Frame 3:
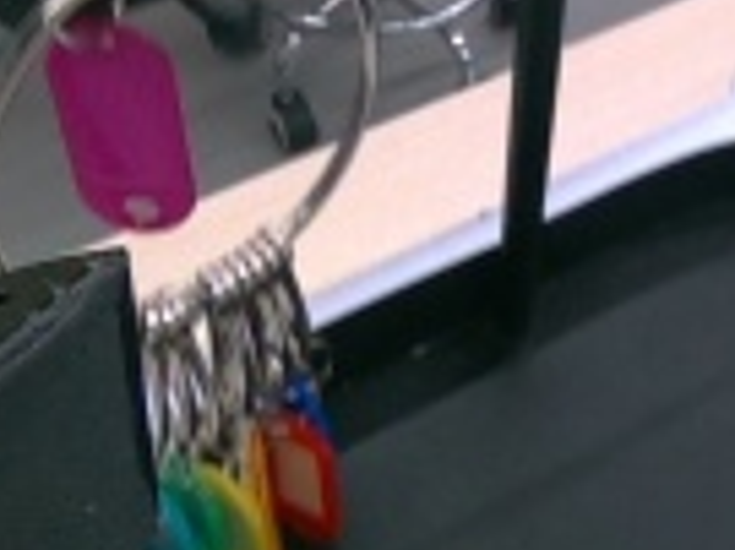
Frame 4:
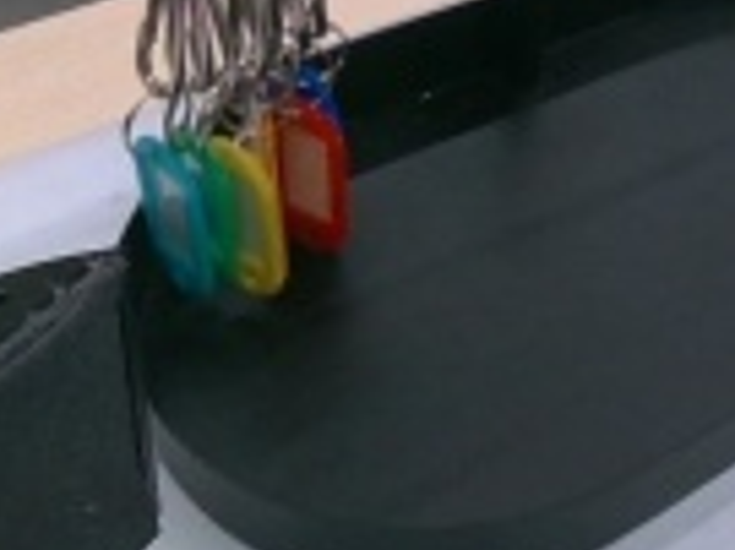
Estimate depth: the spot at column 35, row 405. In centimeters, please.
About 8.2 centimeters.
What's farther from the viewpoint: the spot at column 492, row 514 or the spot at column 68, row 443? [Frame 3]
The spot at column 492, row 514.
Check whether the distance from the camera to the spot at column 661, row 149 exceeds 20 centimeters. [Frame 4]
Yes.
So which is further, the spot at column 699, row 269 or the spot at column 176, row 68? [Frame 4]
The spot at column 699, row 269.
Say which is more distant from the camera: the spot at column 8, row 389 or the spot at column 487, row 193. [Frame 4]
The spot at column 487, row 193.
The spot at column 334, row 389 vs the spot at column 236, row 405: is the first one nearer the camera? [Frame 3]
No.
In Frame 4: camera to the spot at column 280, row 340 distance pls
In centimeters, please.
About 30.6 centimeters.
